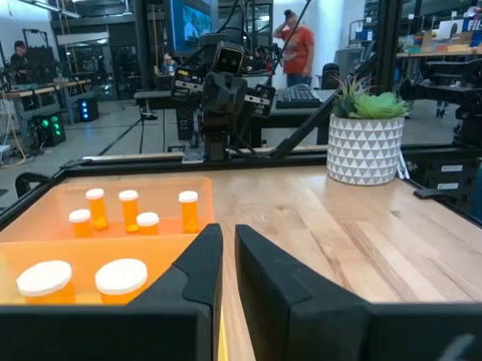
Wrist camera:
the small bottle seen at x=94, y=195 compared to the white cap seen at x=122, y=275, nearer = white cap
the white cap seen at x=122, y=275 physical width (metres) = 0.044
